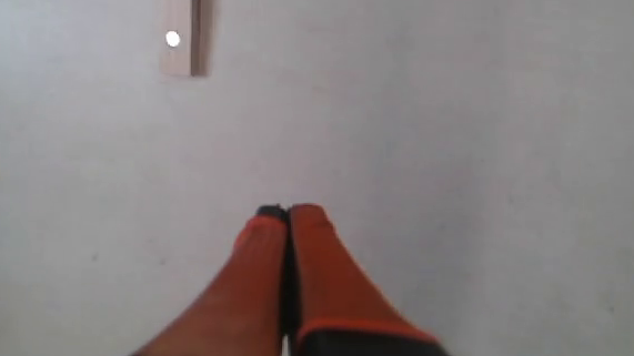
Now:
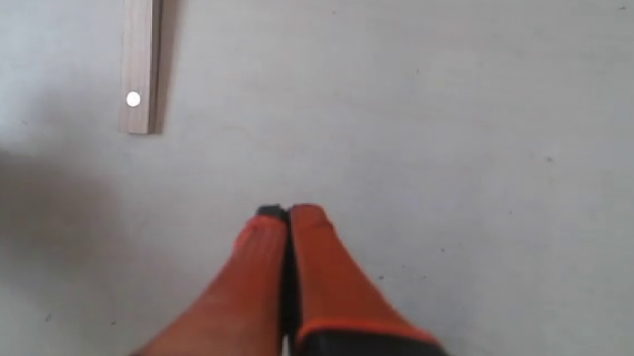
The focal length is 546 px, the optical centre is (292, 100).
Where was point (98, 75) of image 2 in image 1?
[133, 11]
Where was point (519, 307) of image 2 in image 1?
[591, 264]
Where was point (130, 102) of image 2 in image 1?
[170, 42]
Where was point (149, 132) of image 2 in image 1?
[191, 74]
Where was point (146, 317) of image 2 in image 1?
[197, 260]
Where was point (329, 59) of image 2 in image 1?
out of view
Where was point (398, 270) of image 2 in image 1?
[461, 223]
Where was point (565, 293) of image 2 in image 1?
out of view
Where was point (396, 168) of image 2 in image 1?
[465, 118]
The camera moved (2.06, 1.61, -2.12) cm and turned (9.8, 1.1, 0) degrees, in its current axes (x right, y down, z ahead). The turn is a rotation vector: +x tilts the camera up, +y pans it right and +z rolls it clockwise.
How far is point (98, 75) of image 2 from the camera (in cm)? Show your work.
Same point in image 1: (133, 11)
Lens distortion: small
Without the rotation = (133, 11) rotated by (-9.8, -1.1, 0) degrees = (124, 105)
Disparity in y = 105 - 75 = 30 px
Pixels from centre = 105 - 100 = 5 px
Depth = (focal length × move down - pixels from centre × move ahead) / disparity = (546 × 1.61 - 5 × (-2.12)) / 30 = (879.06 - (-10.6)) / 30 = 889.66 / 30 = 29.7 cm
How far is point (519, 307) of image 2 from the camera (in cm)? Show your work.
Same point in image 1: (591, 264)
Lens distortion: small
Without the rotation = (591, 264) rotated by (-9.8, -1.1, 0) degrees = (598, 370)
Disparity in x = 598 - 519 = 79 px
Pixels from centre = 598 - 292 = 306 px
Depth = (focal length × move right - pixels from centre × move ahead) / disparity = (546 × 2.06 - 306 × (-2.12)) / 79 = (1124.76 - (-648.72)) / 79 = 1773.48 / 79 = 22.4 cm
